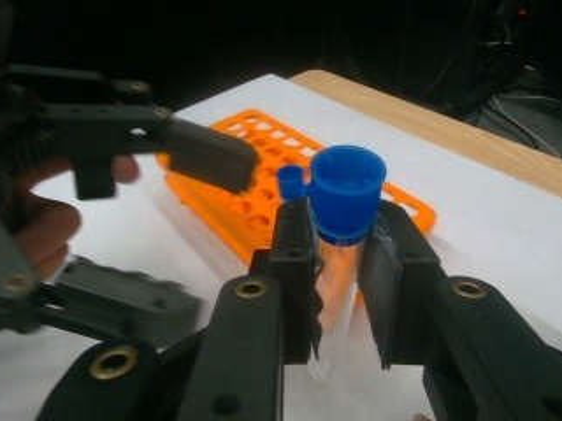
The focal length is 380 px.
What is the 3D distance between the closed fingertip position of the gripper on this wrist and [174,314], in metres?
0.053

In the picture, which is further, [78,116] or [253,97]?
[253,97]

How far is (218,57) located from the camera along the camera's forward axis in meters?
1.236

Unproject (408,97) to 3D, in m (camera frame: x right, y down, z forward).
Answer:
(0.525, -0.467, 1.545)

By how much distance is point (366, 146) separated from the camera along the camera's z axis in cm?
43.5

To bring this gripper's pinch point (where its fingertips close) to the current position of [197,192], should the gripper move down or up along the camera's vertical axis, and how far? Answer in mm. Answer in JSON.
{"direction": "up", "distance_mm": 24}

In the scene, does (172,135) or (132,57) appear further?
(132,57)

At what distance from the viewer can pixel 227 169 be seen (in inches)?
6.75

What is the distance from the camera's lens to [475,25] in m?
1.307

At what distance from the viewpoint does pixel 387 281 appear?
0.252 ft

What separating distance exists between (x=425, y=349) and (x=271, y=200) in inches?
9.36

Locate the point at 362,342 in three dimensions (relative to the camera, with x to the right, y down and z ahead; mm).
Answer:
(56, 91, 259)

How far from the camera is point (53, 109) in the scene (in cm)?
14.9

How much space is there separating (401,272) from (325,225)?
17mm

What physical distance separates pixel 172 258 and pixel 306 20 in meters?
1.386

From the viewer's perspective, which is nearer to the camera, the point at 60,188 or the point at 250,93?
the point at 60,188

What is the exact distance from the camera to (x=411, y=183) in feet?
1.243

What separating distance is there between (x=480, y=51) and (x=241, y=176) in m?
1.651

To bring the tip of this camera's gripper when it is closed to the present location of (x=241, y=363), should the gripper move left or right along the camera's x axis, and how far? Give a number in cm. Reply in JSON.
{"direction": "left", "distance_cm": 2.0}

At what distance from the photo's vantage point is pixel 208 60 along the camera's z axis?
47.64 inches

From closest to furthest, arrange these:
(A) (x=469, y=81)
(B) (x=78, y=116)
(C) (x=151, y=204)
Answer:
(B) (x=78, y=116) < (C) (x=151, y=204) < (A) (x=469, y=81)

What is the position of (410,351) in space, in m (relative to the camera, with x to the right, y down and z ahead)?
(0.027, 0.030, 0.079)

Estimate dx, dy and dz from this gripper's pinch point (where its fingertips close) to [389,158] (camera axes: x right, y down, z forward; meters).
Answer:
(0.104, -0.065, 0.302)

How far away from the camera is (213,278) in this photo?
31.5 centimetres

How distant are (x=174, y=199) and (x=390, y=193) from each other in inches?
8.57

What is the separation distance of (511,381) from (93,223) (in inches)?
15.52

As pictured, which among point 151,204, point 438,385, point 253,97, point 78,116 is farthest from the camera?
point 253,97
